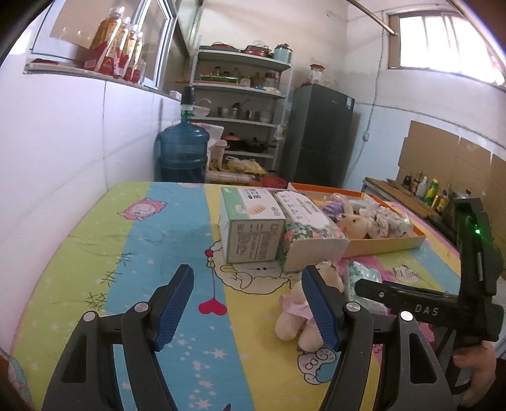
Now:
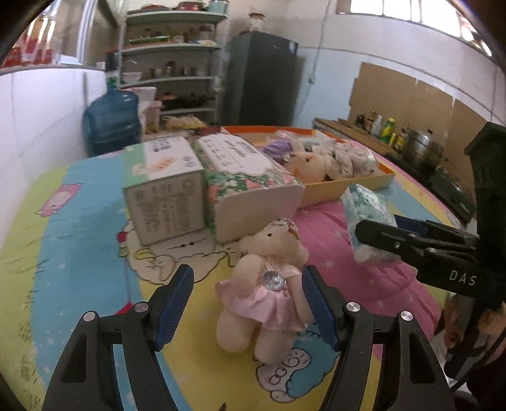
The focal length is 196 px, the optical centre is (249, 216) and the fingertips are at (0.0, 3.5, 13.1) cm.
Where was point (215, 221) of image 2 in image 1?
[287, 255]
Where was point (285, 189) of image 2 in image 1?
[336, 241]
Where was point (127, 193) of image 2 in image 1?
[232, 224]
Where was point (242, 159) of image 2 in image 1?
[309, 216]
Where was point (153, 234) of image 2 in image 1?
[239, 256]
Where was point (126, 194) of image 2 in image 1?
[230, 224]
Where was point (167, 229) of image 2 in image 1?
[250, 255]
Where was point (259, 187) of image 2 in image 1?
[320, 237]
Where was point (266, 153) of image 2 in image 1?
[324, 211]
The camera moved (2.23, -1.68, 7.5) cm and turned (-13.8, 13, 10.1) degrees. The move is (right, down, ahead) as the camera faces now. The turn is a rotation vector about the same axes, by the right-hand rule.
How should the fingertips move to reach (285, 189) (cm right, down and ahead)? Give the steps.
In image 1: (336, 241)
Lens distortion: small
With the camera's turn undone = (336, 241) rotated by (13.8, -13, -10.1) degrees = (286, 183)
Shift in y = 183 - 189 = -6 px, too small to triangulate
Depth: about 16.4 cm
Right of the camera = (x - centre x) * depth / focal length = (285 - 249) * 16.4 / 196 = 3.0 cm
Down from the camera = (y - centre y) * depth / focal length = (189 - 216) * 16.4 / 196 = -2.3 cm
Offset = (right, down, depth) - fingertips = (3.0, -2.3, 16.4) - (0.0, 3.5, 13.1) = (3.0, -5.8, 3.3) cm
Between the fingers? no
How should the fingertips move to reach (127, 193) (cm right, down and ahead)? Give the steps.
In image 1: (232, 224)
Lens distortion: too large to triangulate
Depth: about 12.2 cm
Right of the camera: about -8.8 cm
Down from the camera: about -1.6 cm
Offset = (right, down, depth) - fingertips = (-8.8, -1.6, 12.2) - (0.0, 3.5, 13.1) = (-8.8, -5.1, -0.9) cm
Between the fingers? no
